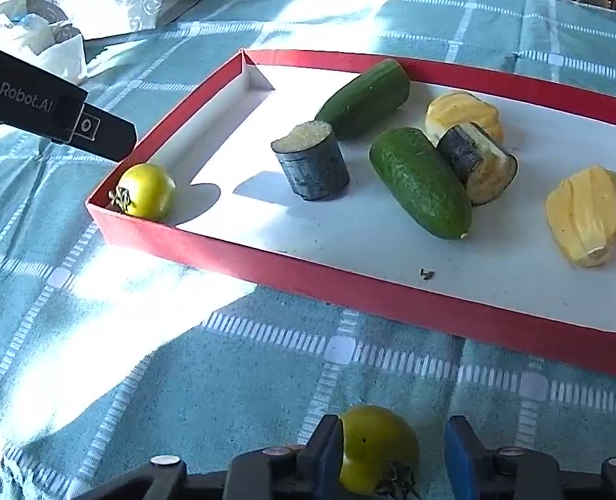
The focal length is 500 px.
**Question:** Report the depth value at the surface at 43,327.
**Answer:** 26.1 centimetres

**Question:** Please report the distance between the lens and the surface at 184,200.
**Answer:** 30.7 centimetres

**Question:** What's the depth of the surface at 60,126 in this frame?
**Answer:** 14.7 centimetres

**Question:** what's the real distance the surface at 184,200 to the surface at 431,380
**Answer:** 18.5 centimetres

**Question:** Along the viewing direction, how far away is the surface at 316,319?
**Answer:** 24.0 centimetres

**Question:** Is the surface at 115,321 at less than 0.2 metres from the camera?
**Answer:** no

